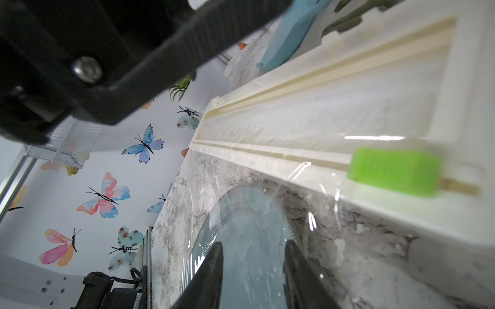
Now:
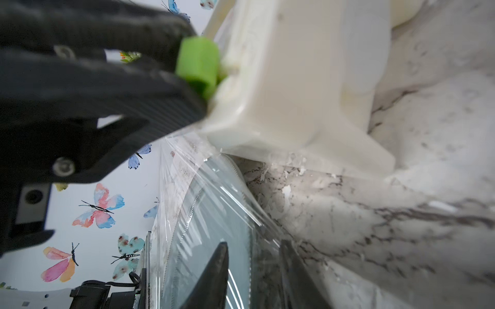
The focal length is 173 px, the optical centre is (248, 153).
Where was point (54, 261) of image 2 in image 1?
[54, 245]
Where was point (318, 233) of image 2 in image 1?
[379, 297]
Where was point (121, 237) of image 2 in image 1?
[121, 229]
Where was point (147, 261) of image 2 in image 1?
[148, 258]
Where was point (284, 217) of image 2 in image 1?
[337, 269]
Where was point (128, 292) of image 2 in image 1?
[129, 289]
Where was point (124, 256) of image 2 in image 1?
[122, 248]
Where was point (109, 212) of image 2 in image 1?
[114, 202]
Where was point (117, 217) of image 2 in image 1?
[121, 208]
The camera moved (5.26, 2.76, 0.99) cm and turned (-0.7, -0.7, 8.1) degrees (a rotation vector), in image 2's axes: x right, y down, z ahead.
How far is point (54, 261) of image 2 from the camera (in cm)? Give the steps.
Same point in image 1: (54, 245)
Lens distortion: small, but non-square pixels can throw off triangulation
Estimated depth ≈ 56.1 cm
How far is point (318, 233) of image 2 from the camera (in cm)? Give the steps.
Same point in image 1: (379, 297)
Lens distortion: small, but non-square pixels can throw off triangulation
Estimated depth ≈ 9.4 cm
